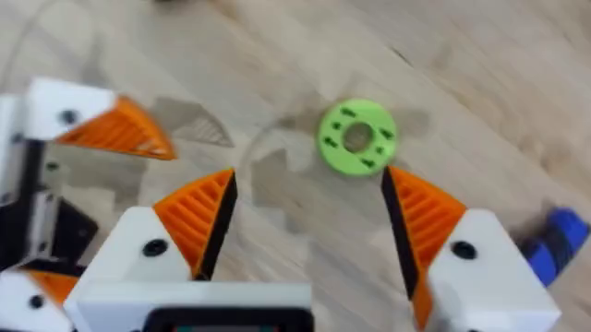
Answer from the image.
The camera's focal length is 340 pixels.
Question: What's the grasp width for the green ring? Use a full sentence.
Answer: The physical width of the green ring comes out to 9.1 centimeters.

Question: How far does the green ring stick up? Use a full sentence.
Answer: The green ring rises 2.1 centimeters from the table.

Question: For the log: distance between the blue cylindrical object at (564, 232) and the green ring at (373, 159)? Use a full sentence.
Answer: The real-world distance between the blue cylindrical object at (564, 232) and the green ring at (373, 159) is approximately 23.1 centimeters.

